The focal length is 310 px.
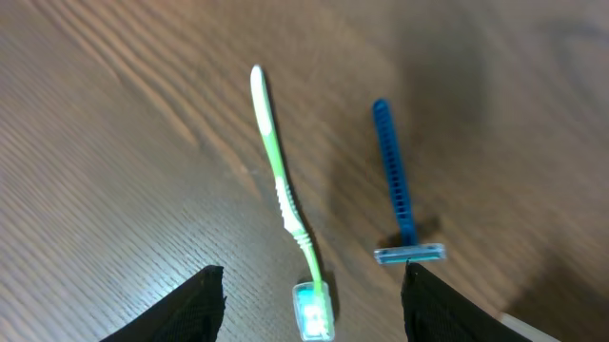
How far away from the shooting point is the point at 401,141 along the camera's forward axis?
0.230m

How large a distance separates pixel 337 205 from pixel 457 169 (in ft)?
0.308

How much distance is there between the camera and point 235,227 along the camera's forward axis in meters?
0.217

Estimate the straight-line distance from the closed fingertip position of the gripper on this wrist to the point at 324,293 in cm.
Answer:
11.9

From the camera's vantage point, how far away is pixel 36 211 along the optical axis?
0.212 m

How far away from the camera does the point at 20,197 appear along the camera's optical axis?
21.3 cm

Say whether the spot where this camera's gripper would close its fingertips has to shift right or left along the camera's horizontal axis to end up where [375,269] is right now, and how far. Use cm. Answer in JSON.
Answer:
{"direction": "right", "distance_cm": 4.9}

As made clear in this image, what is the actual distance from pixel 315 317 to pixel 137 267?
0.126 meters

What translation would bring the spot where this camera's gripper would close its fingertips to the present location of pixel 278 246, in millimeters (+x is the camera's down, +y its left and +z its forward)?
(19, 19, 122)

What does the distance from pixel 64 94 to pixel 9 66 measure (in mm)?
45

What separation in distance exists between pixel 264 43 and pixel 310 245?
0.505 feet

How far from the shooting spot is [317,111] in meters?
0.229

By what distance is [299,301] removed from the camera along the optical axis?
0.668ft

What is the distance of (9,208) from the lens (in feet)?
0.695

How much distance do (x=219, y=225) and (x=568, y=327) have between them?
26.0cm

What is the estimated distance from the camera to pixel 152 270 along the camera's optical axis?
0.694 ft

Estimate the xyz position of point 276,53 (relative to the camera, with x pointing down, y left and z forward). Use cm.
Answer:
(-8.9, 2.3, 23.3)

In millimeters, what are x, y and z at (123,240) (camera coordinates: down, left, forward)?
(48, 128, 213)

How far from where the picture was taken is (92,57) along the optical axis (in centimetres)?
22.7

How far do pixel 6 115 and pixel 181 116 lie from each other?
12.4 centimetres

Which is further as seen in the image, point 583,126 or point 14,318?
point 583,126

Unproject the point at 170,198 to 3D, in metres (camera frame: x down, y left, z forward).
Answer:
(0.019, 0.096, 0.218)

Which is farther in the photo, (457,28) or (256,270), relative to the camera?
(457,28)

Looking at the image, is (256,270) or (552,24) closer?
(256,270)

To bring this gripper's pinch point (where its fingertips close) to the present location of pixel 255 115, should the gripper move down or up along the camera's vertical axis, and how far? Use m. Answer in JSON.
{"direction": "up", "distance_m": 0.075}
